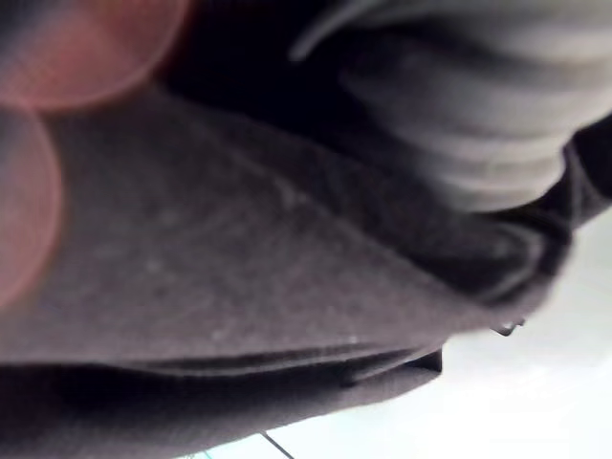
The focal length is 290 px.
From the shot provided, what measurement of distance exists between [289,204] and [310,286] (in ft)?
0.05

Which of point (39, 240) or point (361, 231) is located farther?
point (361, 231)

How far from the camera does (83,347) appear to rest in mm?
39

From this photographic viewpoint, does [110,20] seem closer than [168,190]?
No

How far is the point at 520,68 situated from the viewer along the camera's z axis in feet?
0.17

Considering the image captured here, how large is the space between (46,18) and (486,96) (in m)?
0.11

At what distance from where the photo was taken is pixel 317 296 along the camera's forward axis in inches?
2.12

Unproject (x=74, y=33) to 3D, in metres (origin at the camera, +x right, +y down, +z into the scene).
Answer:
(-0.065, -0.056, 0.078)

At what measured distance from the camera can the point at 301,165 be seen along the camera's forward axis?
5.0cm

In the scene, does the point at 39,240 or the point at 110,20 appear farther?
the point at 110,20

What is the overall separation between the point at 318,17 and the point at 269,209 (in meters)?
0.05

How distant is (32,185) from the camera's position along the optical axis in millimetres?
51

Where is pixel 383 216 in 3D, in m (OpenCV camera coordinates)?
(0.014, -0.004, 0.059)

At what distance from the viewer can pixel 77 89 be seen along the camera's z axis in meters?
0.07

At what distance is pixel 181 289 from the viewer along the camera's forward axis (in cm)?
4.4

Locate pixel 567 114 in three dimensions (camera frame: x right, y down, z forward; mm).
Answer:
(50, -24, 57)

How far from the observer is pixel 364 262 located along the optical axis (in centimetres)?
5.6

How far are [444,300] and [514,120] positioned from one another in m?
0.04

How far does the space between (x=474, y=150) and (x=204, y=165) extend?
0.178ft

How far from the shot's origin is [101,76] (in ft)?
0.26
